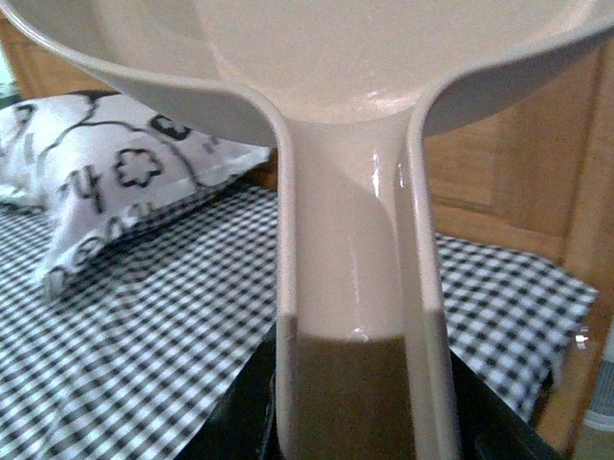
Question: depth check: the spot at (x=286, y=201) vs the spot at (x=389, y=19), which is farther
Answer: spot at (x=389, y=19)

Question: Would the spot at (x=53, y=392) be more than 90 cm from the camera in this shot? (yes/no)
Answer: No.

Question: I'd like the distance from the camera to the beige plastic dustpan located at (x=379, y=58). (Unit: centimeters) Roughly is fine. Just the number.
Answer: 16

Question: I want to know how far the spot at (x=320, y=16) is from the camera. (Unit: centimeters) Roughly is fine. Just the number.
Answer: 17

